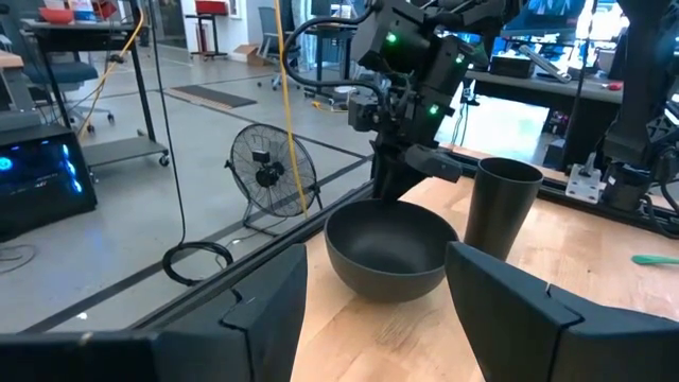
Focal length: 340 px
1. How far is the cup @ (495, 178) in front of your fingers, counting only the gripper's forward direction? [cm]
The cup: 29.2cm.
2. How much distance separates the camera from the bowl @ (387, 238)? [cm]
The depth is 44.9cm.
3. Horizontal alignment with the bowl @ (387, 238) requires moving which way, left or right?
Right, judging by the image.
